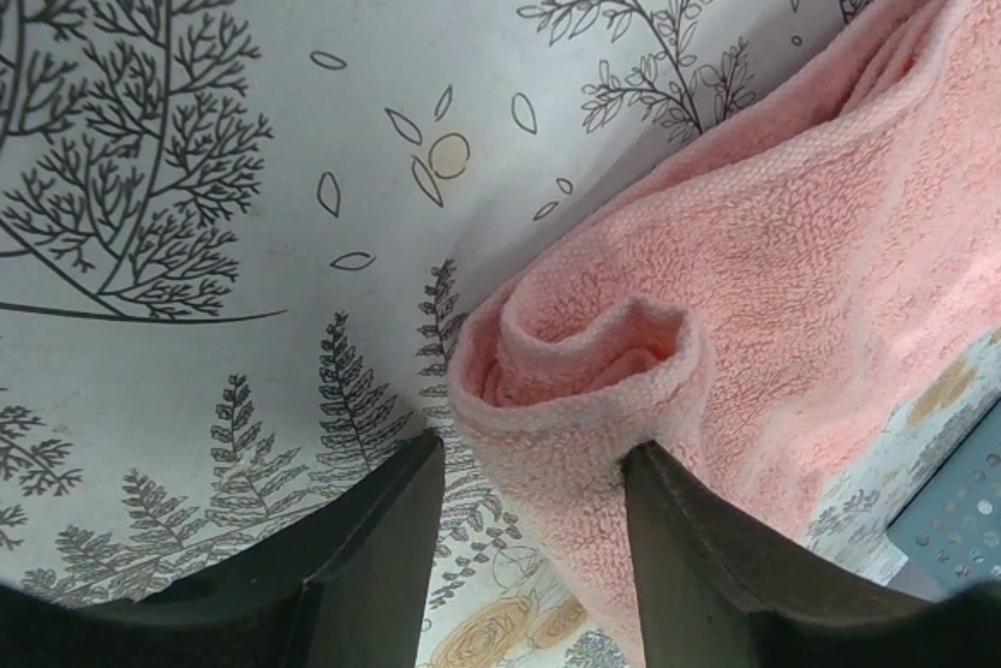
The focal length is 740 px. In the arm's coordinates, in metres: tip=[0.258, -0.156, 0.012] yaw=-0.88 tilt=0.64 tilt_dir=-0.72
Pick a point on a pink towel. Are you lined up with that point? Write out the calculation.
Pink towel: at (768, 292)
Going straight down, the gripper lands at: (529, 447)
Error right in the image ~ 0.062 m
Error up in the image ~ 0.014 m
Image right, in the arm's axes = (cos(yaw), sin(yaw)) = (cos(-0.88), sin(-0.88)) = (0.637, -0.771)
Image up, in the arm's axes = (-sin(yaw), cos(yaw)) = (0.771, 0.637)
Move = error right * image right + error up * image up = 0.062 * (0.637, -0.771) + 0.014 * (0.771, 0.637) = (0.050, -0.039) m
New position = tip + move = (0.258, -0.156) + (0.050, -0.039) = (0.308, -0.195) m
Length of the move = sqrt(0.050**2 + (-0.039)**2) = 0.063 m
Lined up (within 0.02 m)? 0.063 >= 0.02, so no
